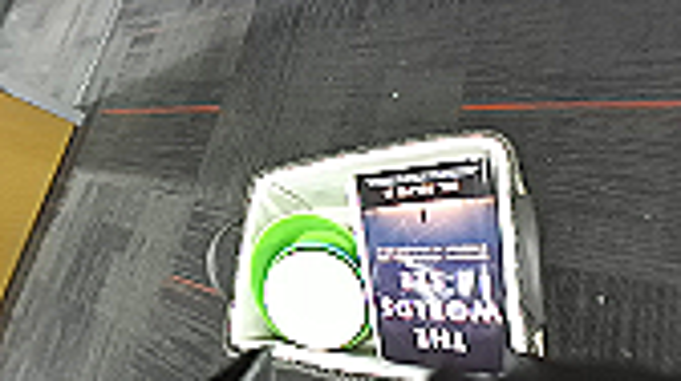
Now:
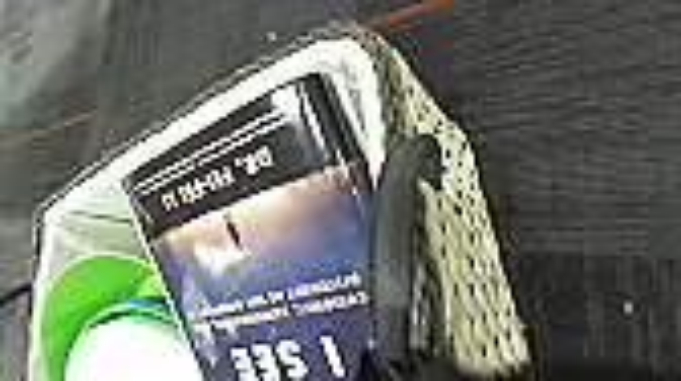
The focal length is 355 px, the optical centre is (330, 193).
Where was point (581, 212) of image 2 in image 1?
[584, 247]
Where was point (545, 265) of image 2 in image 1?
[559, 273]
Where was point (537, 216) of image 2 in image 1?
[559, 245]
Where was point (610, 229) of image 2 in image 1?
[598, 258]
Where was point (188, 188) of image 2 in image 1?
[404, 190]
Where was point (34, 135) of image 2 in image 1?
[156, 111]
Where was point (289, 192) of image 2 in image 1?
[463, 204]
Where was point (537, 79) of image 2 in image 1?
[573, 169]
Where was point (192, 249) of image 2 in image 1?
[394, 225]
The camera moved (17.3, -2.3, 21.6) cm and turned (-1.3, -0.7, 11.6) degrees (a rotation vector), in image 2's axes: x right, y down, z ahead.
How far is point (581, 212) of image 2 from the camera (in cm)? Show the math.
Same point in image 1: (584, 247)
Lens distortion: small
With the camera's turn undone = (584, 247) rotated by (1.3, 0.7, -11.6) degrees = (595, 186)
Parallax in y = 186 − 212 = -26 px
Pixels from centre = 186 − 193 = -7 px
Depth = (focal length × move down − pixels from centre × move ahead) / parallax = (355 × (-2.3) − (-7) × 21.6) / (-26) = (-816.5 − (-151.2)) / (-26) = -665.3 / (-26) = 25.6 cm
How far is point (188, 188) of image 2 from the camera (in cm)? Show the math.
Same point in image 1: (404, 190)
Lens distortion: small
With the camera's turn undone = (404, 190) rotated by (1.3, 0.7, -11.6) degrees = (406, 167)
Parallax in x = 406 − 188 = 218 px
Pixels from centre = 406 − 330 = 76 px
Depth = (focal length × move right − pixels from centre × move ahead) / parallax = (355 × 17.3 − 76 × 21.6) / 218 = (6141.5 − 1641.6) / 218 = 4499.9 / 218 = 20.6 cm
